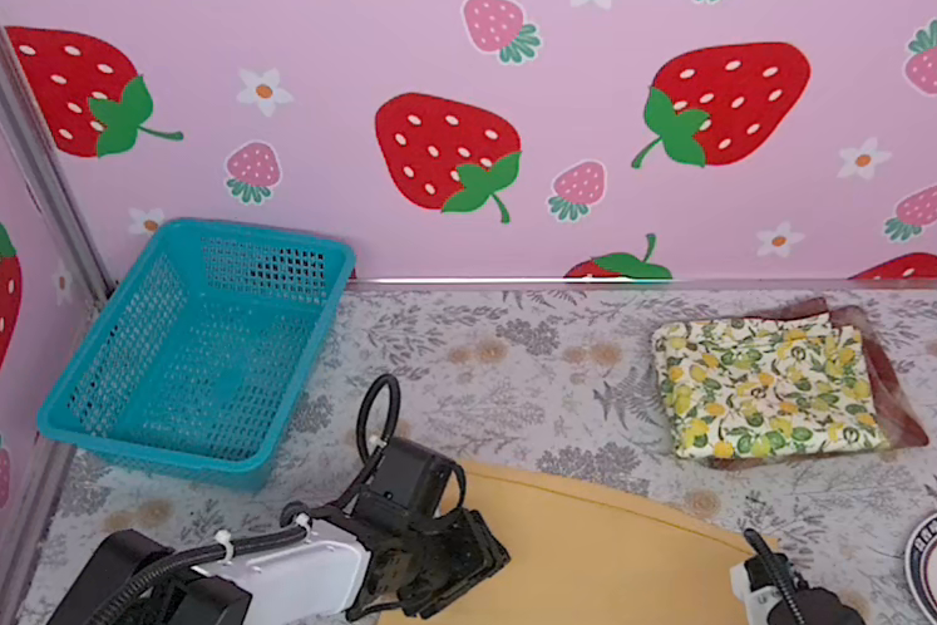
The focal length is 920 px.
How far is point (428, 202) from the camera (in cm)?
118.0
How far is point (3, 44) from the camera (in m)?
0.990
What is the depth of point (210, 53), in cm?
101.7
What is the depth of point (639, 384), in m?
1.142
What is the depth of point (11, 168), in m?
1.070
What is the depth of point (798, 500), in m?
1.034
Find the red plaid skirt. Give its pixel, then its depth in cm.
(899, 424), 107.6 cm
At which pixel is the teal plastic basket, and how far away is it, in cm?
(198, 365), 115.8 cm
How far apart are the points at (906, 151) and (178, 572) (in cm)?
98.8
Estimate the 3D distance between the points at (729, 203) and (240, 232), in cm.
63.3
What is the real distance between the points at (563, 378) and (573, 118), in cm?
31.4
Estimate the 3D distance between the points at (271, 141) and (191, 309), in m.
0.255
